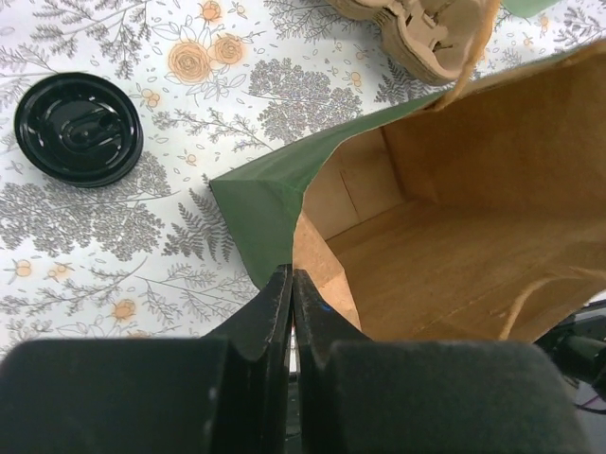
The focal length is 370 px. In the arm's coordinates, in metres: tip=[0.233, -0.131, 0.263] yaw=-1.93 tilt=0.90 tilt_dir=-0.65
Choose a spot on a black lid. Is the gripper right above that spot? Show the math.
Black lid: at (79, 131)
Spot straight below the gripper: (213, 241)
Error right in the picture ~ -0.116 m
Error up in the picture ~ 0.094 m
Picture right, in the arm's axes = (cos(yaw), sin(yaw)) = (cos(-1.93), sin(-1.93)) = (-0.352, -0.936)
Picture up, in the arm's axes = (-sin(yaw), cos(yaw)) = (0.936, -0.352)
Move = error right * picture right + error up * picture up = -0.116 * (-0.352, -0.936) + 0.094 * (0.936, -0.352) = (0.129, 0.075) m
Target = tip + move = (0.233, -0.131) + (0.129, 0.075) = (0.362, -0.056) m
Distance to move = sqrt(0.129**2 + 0.075**2) = 0.149 m
Lined up (within 0.02 m)? 0.149 >= 0.02, so no
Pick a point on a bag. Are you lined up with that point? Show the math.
Bag: at (354, 213)
Spot straight below the gripper: (213, 241)
Error right in the picture ~ 0.145 m
Error up in the picture ~ 0.030 m
Picture right, in the arm's axes = (cos(yaw), sin(yaw)) = (cos(-1.93), sin(-1.93)) = (-0.352, -0.936)
Picture up, in the arm's axes = (-sin(yaw), cos(yaw)) = (0.936, -0.352)
Move = error right * picture right + error up * picture up = 0.145 * (-0.352, -0.936) + 0.030 * (0.936, -0.352) = (-0.023, -0.146) m
Target = tip + move = (0.233, -0.131) + (-0.023, -0.146) = (0.210, -0.277) m
Distance to move = sqrt((-0.023)**2 + (-0.146)**2) = 0.148 m
Lined up (within 0.02 m)? 0.148 >= 0.02, so no
